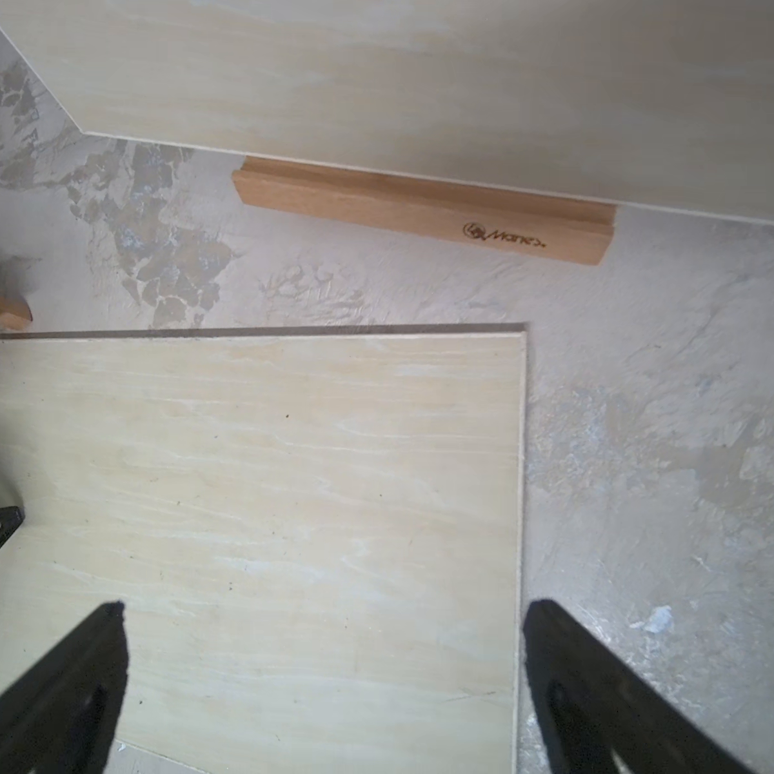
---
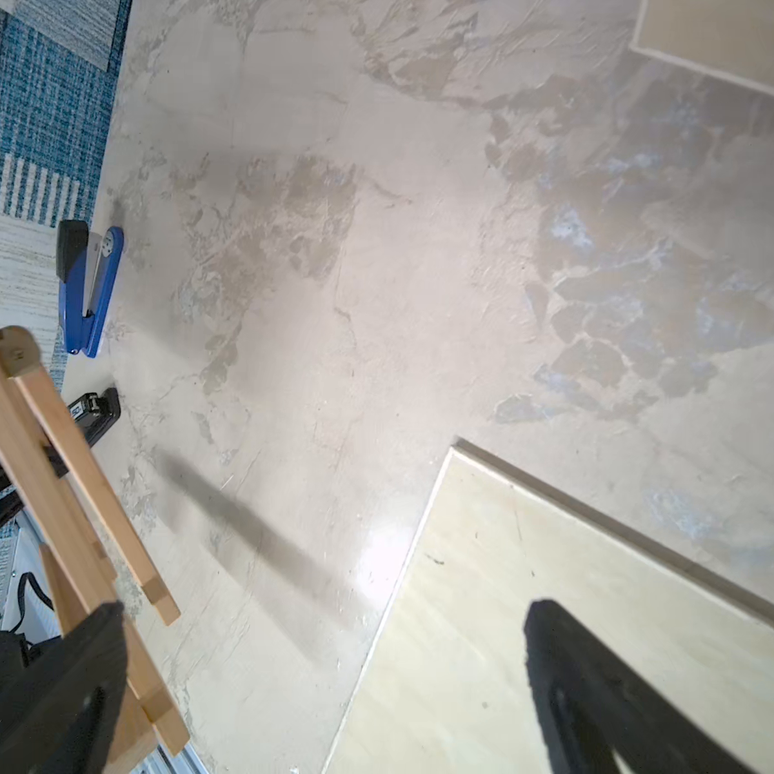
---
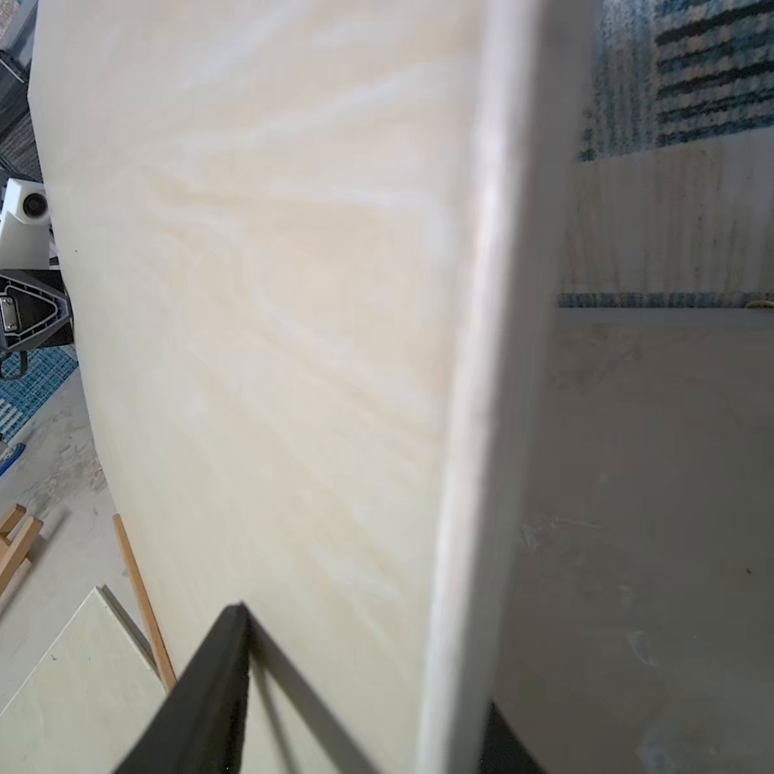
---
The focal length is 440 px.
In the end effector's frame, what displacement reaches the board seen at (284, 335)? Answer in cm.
1 cm to the left / 7 cm up / 1 cm back
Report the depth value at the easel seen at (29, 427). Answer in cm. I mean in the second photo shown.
20 cm
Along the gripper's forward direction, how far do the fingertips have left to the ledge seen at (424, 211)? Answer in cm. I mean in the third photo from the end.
16 cm
